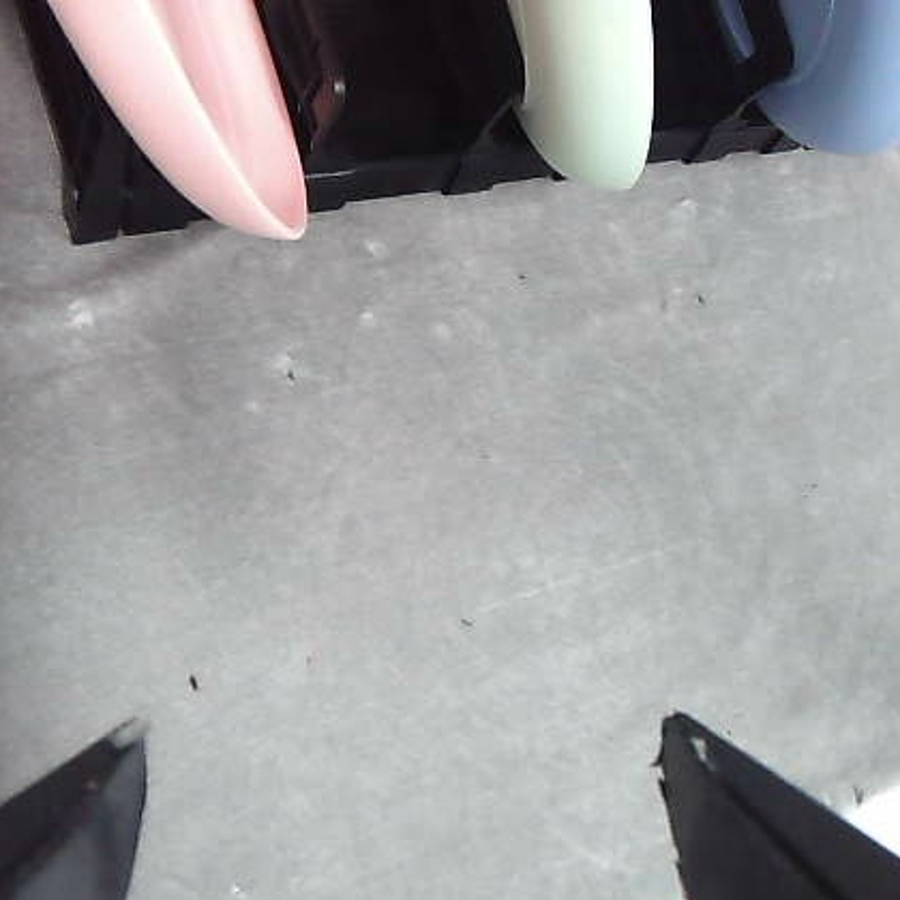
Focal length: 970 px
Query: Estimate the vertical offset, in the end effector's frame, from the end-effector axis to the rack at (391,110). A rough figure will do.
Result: up 9 centimetres
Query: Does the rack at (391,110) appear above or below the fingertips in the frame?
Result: above
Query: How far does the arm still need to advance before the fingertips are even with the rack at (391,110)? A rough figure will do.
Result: about 33 centimetres
